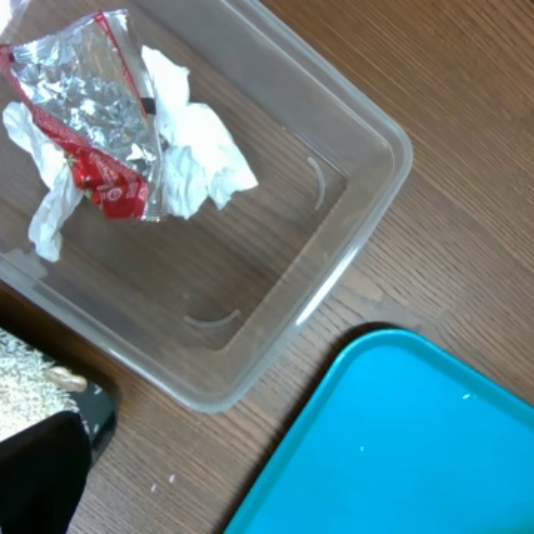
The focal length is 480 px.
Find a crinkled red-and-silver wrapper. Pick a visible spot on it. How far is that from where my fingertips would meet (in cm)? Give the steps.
Where the fingertips would meet: pixel (315, 438), depth ≈ 9.5 cm
Crinkled red-and-silver wrapper: pixel (74, 73), depth ≈ 27.0 cm
Ahead = object depth - fingertip depth = 27.0 - 9.5 = 17.5 cm
Right of the fingertips ≈ -13.8 cm
Down from the fingertips ≈ -14.4 cm
Distance = √(ahead² + right² + down²) = √(17.5² + (-13.8)² + (-14.4)²) = 26.5 cm
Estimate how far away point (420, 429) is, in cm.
36.6
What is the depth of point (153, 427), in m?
0.336
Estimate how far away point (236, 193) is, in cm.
34.4
